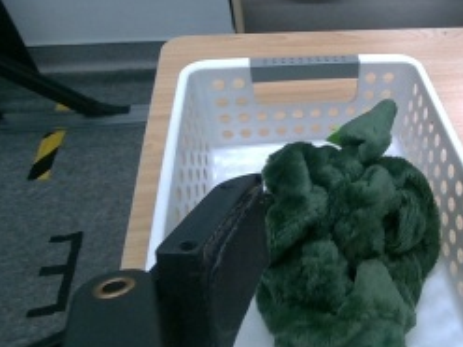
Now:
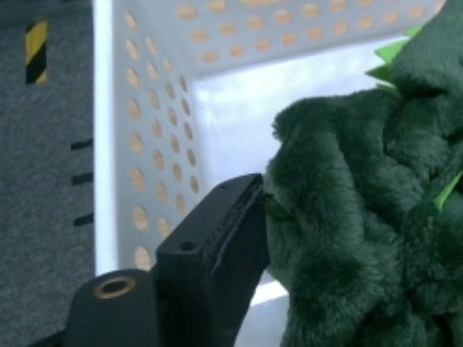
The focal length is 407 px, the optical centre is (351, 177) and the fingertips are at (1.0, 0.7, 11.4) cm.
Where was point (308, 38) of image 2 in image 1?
[294, 131]
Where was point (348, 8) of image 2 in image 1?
[321, 116]
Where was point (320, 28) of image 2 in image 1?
[302, 126]
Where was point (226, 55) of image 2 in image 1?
[238, 134]
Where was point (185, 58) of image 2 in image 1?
[212, 133]
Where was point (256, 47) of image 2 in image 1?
[259, 132]
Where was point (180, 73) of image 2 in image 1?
[206, 141]
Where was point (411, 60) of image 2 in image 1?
[349, 127]
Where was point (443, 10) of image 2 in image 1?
[371, 109]
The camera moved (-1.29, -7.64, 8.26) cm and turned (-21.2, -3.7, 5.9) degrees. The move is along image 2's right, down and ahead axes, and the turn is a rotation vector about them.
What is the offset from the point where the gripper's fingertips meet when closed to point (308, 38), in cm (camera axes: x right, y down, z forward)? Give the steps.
In image 1: (294, 131)
Lens distortion: small
With the camera's turn undone = (294, 131) rotated by (21.2, 3.7, -5.9) degrees = (302, -29)
Disparity in y = -29 - 38 = -67 px
Pixels from centre = -29 - 177 = -206 px
Depth = (focal length * move down - pixels from centre * move ahead) / disparity = (407 * (-7.64) - (-206) * 8.26) / (-67) = (-3109.48 - (-1701.56)) / (-67) = -1407.92 / (-67) = 21.0 cm
Right of the camera = (x - centre x) * depth / focal length = (308 - 351) * 21.0 / 407 = -2.2 cm
Down from the camera = (y - centre y) * depth / focal length = (38 - 177) * 21.0 / 407 = -7.2 cm
Offset = (right, down, depth) - fingertips = (-2.2, -7.2, 21.0) - (1.0, 0.7, 11.4) = (-3.2, -7.9, 9.6) cm
Would the fingertips close on that exact spot? no
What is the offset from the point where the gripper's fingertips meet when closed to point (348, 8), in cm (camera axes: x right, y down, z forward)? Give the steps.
In image 1: (321, 116)
Lens distortion: small
With the camera's turn undone = (321, 116) rotated by (21.2, 3.7, -5.9) degrees = (330, -52)
Disparity in y = -52 - 8 = -60 px
Pixels from centre = -52 - 177 = -229 px
Depth = (focal length * move down - pixels from centre * move ahead) / disparity = (407 * (-7.64) - (-229) * 8.26) / (-60) = (-3109.48 - (-1891.54)) / (-60) = -1217.94 / (-60) = 20.3 cm
Right of the camera = (x - centre x) * depth / focal length = (348 - 351) * 20.3 / 407 = -0.1 cm
Down from the camera = (y - centre y) * depth / focal length = (8 - 177) * 20.3 / 407 = -8.4 cm
Offset = (right, down, depth) - fingertips = (-0.1, -8.4, 20.3) - (1.0, 0.7, 11.4) = (-1.1, -9.1, 8.9) cm
Would the fingertips close on that exact spot? no
